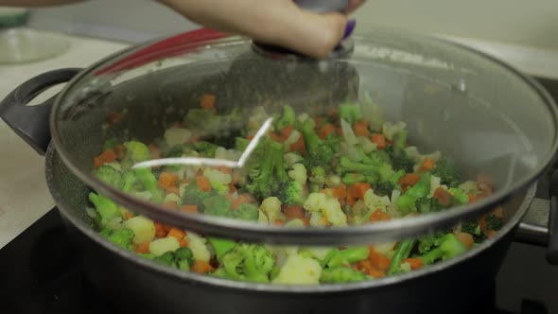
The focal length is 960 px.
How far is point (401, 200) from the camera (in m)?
0.558
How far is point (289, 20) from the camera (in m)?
0.477
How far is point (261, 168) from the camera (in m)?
0.552
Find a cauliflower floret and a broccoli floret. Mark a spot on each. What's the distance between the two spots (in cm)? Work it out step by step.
Cauliflower floret: pixel (299, 271), depth ≈ 49.3 cm
Broccoli floret: pixel (247, 263), depth ≈ 50.3 cm
Gap in the image plane ≈ 2.7 cm
Depth gap = 50.3 - 49.3 = 1.0 cm
Total distance = sqrt(gap in the image plane^2 + depth gap^2) = sqrt(2.7^2 + 1.0^2) = 2.9 cm
